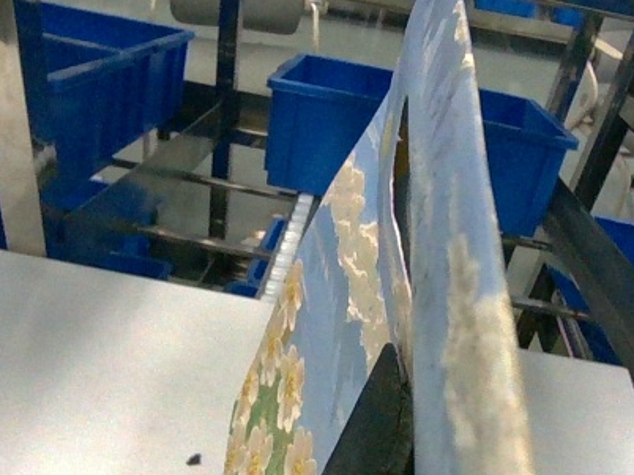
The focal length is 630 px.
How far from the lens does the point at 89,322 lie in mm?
554

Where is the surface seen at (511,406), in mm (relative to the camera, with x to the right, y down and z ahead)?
(21, 18, 68)

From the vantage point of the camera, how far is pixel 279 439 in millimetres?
157

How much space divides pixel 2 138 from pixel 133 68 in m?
0.50

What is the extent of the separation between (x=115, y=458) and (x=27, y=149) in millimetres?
268

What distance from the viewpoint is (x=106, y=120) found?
0.94 m

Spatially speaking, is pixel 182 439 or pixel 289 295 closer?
pixel 289 295

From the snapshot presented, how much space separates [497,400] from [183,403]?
0.46m

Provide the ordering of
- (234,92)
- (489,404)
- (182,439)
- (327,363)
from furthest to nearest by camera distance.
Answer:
(234,92) > (182,439) > (327,363) > (489,404)

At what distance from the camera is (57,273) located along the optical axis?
594mm

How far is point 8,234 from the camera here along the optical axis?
1.964 ft

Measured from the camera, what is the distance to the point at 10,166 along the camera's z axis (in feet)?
1.82

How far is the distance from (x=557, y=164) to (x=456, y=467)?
37.39 inches

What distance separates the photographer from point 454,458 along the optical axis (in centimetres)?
6.9

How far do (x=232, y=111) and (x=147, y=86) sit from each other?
0.24m

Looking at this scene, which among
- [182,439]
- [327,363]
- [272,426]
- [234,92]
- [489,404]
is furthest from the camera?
[234,92]

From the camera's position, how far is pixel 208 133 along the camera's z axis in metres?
1.19

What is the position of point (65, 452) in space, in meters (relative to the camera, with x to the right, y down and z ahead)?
(-0.175, 0.150, 0.456)

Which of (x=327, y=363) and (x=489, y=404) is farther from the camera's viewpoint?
(x=327, y=363)

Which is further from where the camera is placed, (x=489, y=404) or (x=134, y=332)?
(x=134, y=332)

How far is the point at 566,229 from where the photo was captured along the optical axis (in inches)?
40.84

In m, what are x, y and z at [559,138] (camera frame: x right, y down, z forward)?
(0.362, -0.148, 0.917)

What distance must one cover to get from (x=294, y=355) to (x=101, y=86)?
2.703 ft
